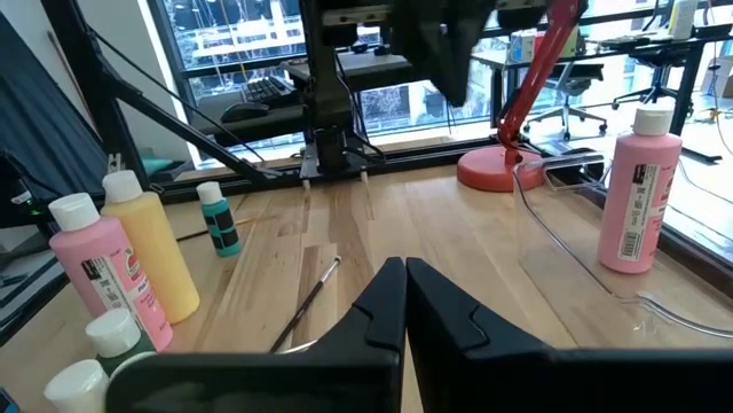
Input: To move the view from the pink paint bottle located at (647,149) over to the yellow bottle located at (133,205), should the frame pan left or right?
Output: left
Input: To set a block down between the yellow bottle located at (133,205) and the pink paint bottle located at (647,149) in the image, which side of the pink paint bottle located at (647,149) should it go on, left or right?
Output: left
Input: Is the white cap located at (72,208) closer to the image's left edge than to its right edge?
Output: yes
